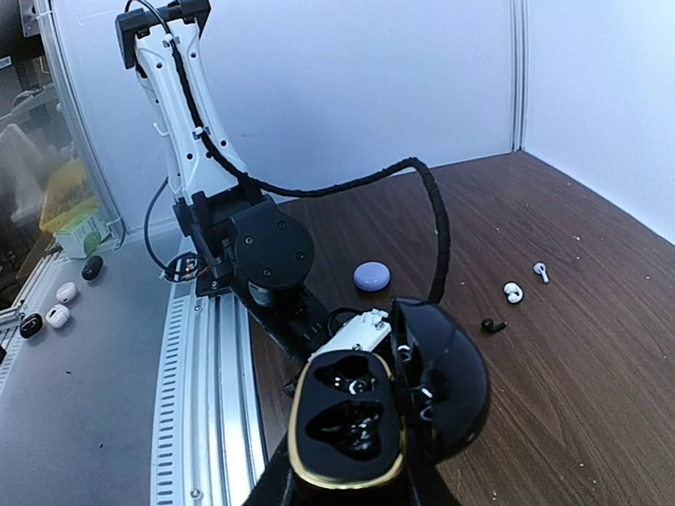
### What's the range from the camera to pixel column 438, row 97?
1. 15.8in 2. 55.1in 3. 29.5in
3.

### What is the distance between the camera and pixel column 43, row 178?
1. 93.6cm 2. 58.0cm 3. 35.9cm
1.

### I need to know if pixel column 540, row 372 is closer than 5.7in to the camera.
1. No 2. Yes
1.

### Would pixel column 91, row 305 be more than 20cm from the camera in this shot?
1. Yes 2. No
1.

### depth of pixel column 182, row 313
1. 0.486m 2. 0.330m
1.

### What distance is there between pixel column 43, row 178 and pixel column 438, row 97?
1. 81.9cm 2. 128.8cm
2.

